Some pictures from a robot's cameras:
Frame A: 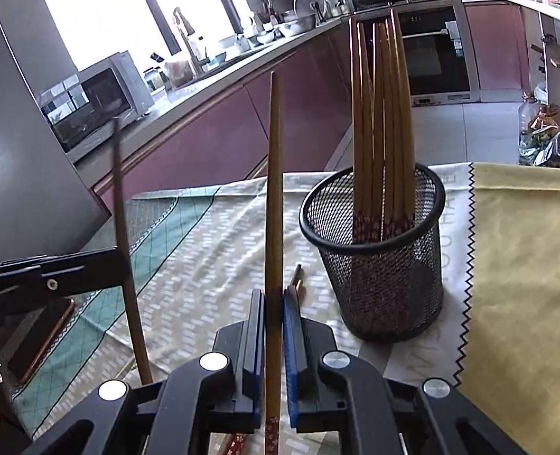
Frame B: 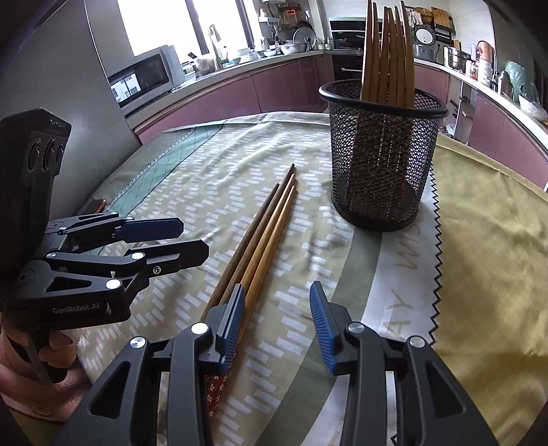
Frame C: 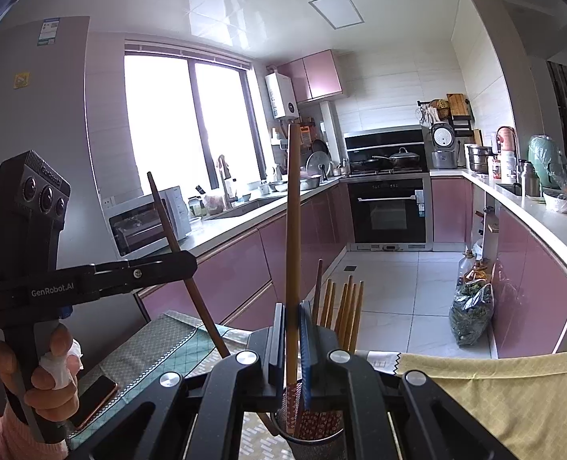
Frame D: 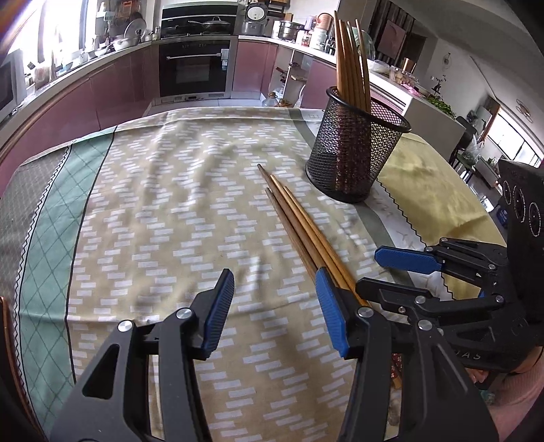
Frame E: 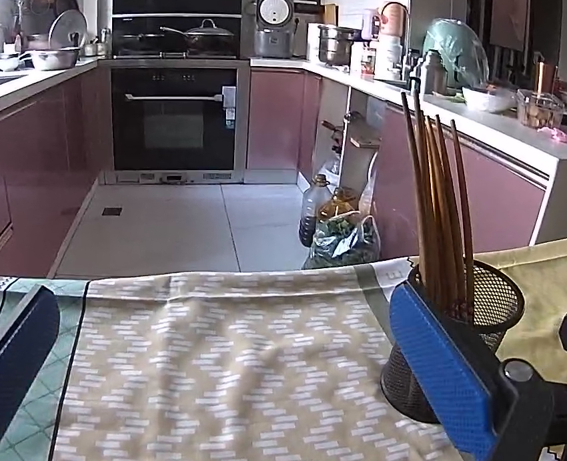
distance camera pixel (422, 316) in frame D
0.09m.
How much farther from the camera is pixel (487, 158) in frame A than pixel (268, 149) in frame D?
1.20m.
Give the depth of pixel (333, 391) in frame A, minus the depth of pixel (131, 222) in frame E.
-1.95m.
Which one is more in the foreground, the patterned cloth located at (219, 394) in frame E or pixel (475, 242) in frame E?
The patterned cloth located at (219, 394) in frame E.
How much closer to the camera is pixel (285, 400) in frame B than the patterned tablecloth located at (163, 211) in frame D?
0.07m.
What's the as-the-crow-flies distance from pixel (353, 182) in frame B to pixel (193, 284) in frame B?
0.14m.
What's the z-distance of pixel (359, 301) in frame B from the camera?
0.12m.
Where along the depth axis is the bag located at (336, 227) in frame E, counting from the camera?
1.57m.
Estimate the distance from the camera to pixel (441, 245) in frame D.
0.14m.
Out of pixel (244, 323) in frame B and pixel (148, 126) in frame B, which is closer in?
Pixel (244, 323) in frame B.
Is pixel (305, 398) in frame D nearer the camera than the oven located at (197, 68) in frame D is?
Yes.
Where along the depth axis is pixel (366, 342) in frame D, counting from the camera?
0.06m.
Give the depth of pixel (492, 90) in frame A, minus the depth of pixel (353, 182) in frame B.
1.68m.
